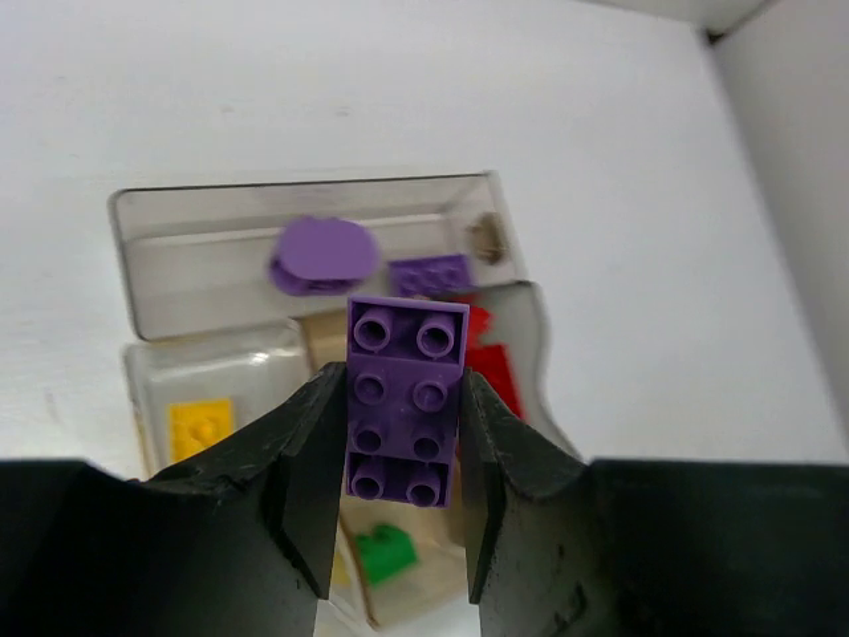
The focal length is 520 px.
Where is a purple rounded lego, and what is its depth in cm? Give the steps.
Position in the image: (323, 255)
Edges: (273, 256), (378, 256)
Size in pixels = 378 - 273 = 105 px
Physical size ≈ 6.4 cm
Distance = focal length · physical size / size in pixels = 520 · 6.4 / 105 = 31.7 cm
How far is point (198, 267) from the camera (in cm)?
30.9
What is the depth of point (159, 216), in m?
0.30
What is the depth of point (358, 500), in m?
0.32
